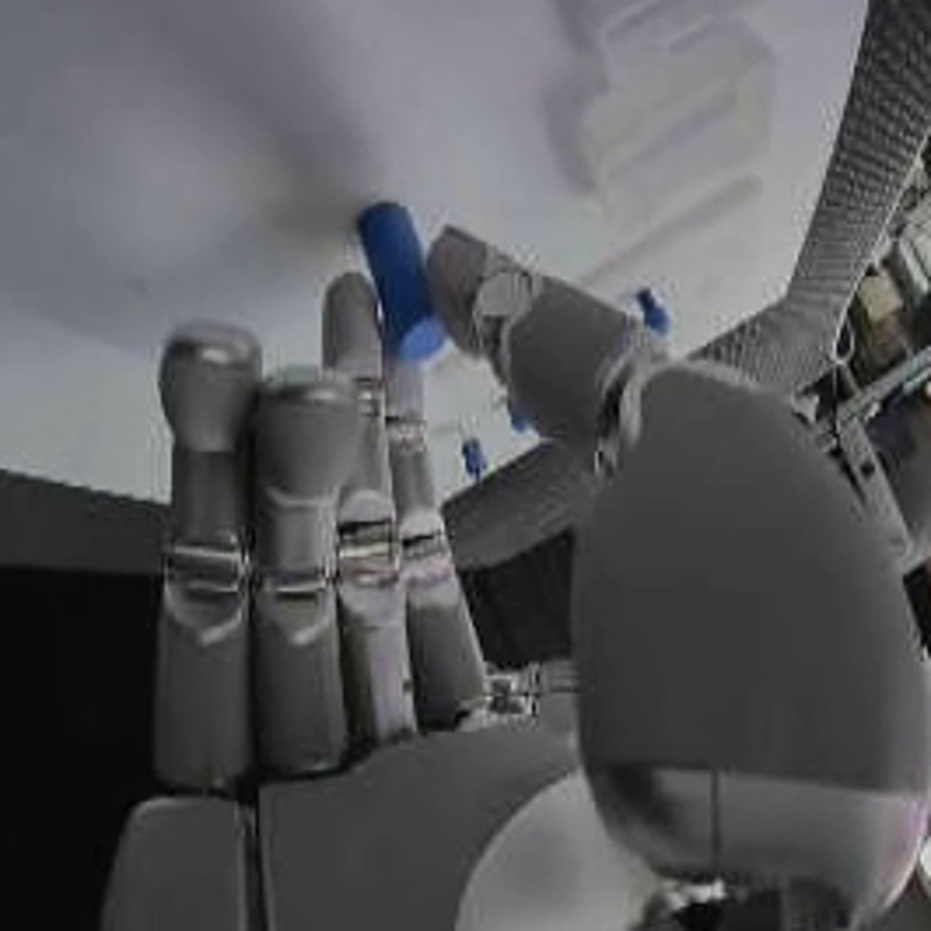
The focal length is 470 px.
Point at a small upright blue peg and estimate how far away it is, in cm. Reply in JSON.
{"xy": [397, 274], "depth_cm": 12.1}
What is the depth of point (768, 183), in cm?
19.4
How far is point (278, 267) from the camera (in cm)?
14.1
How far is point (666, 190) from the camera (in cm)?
17.7
